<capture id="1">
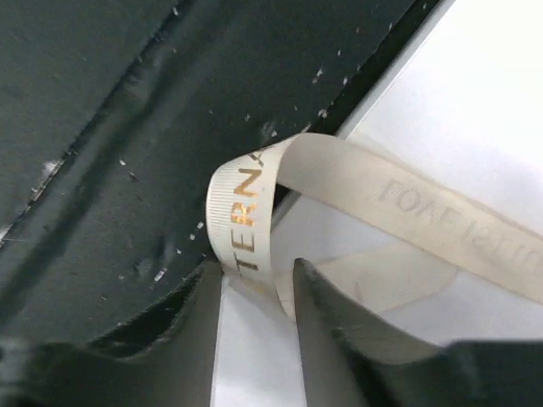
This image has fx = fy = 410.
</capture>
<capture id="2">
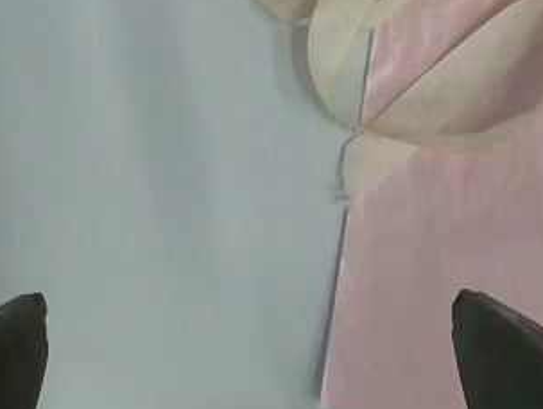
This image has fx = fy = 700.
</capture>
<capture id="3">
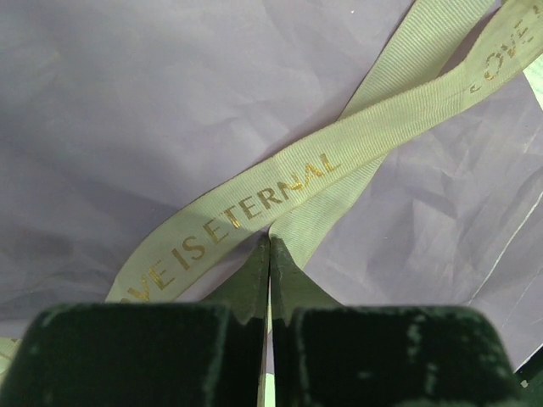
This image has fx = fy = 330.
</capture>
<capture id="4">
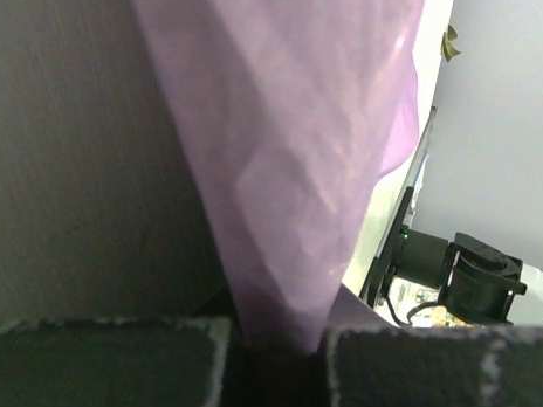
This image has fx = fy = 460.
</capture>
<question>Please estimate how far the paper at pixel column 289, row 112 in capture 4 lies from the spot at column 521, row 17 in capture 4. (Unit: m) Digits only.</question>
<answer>0.714</answer>
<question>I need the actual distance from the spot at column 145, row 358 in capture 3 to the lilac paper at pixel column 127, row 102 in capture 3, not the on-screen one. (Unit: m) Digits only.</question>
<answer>0.115</answer>
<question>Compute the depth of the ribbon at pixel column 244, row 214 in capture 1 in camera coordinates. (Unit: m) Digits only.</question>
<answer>0.127</answer>
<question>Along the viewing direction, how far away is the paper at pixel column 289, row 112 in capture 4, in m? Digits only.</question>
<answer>0.059</answer>
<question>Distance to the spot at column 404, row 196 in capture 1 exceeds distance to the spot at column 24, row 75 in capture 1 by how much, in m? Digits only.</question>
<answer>0.032</answer>
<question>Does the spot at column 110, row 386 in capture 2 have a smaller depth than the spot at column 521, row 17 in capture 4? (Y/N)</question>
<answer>Y.</answer>
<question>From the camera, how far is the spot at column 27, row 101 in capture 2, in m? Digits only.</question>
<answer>0.373</answer>
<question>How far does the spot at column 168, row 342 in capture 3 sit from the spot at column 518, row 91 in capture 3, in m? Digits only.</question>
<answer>0.169</answer>
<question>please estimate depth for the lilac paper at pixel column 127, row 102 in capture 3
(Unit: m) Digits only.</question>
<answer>0.124</answer>
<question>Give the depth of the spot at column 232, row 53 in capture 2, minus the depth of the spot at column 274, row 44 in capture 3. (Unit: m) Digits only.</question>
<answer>0.239</answer>
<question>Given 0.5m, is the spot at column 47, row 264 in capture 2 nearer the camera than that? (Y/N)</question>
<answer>Y.</answer>
